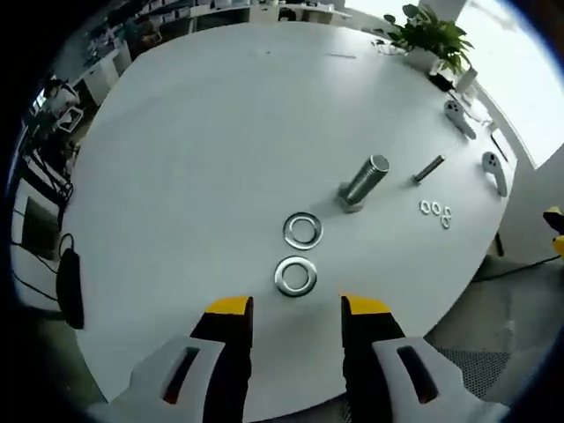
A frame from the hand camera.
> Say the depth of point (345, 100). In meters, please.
The estimated depth of point (345, 100) from the camera is 0.262 m.
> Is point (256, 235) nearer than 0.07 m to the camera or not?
No
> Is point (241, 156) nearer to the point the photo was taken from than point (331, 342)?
No
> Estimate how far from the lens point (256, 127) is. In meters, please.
From where the picture was taken, point (256, 127) is about 0.212 m away.
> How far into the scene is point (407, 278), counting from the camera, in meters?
The camera depth at point (407, 278) is 0.166 m.
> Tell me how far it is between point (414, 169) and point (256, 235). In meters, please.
The direct distance between point (414, 169) and point (256, 235) works out to 0.231 m.
